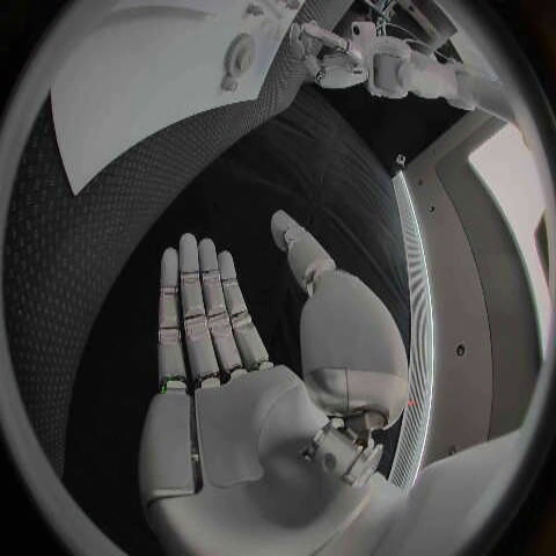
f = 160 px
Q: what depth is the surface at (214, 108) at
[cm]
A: 19.6
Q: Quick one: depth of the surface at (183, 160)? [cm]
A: 21.5
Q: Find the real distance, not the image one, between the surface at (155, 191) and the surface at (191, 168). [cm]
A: 9.5
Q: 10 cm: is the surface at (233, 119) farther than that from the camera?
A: yes
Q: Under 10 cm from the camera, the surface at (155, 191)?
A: no
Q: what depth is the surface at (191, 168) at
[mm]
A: 255
